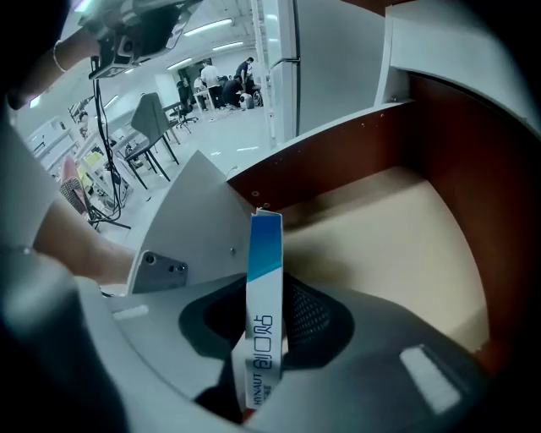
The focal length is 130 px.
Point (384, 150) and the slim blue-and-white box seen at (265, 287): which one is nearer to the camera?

the slim blue-and-white box seen at (265, 287)

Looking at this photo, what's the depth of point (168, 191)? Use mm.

86 mm

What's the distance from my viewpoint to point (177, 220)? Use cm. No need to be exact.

9 cm

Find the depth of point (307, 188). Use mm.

166 mm

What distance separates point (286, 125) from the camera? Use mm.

442 mm

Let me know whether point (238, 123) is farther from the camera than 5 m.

no

